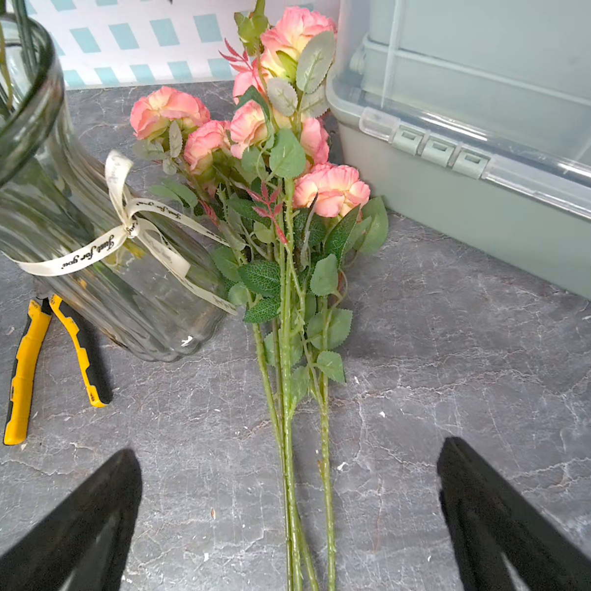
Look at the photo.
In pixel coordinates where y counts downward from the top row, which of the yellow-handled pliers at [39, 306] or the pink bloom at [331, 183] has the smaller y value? The pink bloom
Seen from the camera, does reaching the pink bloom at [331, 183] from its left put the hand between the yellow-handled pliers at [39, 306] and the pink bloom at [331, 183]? Yes
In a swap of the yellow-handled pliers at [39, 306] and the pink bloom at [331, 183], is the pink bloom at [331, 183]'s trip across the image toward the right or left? Left
